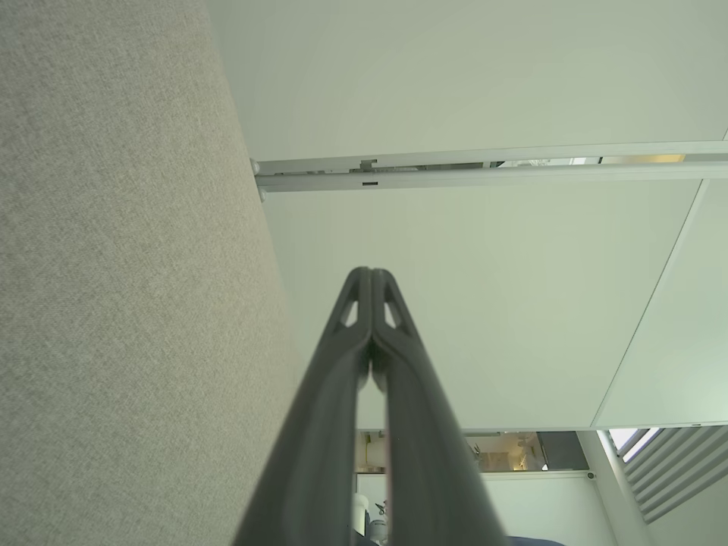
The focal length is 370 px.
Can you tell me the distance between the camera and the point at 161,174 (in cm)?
23.5

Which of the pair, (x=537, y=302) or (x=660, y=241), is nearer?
(x=660, y=241)

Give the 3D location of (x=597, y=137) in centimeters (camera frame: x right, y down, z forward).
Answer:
(44.9, -26.1, 69.8)

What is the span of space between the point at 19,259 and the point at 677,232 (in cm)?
104.8

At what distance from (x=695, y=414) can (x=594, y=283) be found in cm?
69.4

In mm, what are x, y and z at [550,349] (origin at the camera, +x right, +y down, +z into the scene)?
(522, 213, 1044)

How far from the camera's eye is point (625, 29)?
0.586m

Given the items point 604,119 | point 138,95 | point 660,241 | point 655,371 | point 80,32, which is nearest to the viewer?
point 80,32

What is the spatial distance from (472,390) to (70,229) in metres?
1.201

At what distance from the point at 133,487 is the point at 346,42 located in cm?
69.9

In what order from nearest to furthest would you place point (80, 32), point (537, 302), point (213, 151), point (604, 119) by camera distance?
1. point (80, 32)
2. point (213, 151)
3. point (604, 119)
4. point (537, 302)

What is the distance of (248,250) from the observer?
1.283 feet

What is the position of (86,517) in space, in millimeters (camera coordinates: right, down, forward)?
(-140, 124, 181)

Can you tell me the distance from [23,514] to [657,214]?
1.014 m

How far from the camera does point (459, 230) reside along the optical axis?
86.2cm

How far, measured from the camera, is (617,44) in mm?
601

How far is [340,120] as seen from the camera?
729mm

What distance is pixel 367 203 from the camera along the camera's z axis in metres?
0.840

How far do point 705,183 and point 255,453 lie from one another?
0.939 metres

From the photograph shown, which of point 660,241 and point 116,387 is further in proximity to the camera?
point 660,241

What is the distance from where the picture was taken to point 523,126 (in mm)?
700

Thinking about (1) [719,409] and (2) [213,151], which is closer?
(2) [213,151]

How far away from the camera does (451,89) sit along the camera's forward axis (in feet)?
2.217
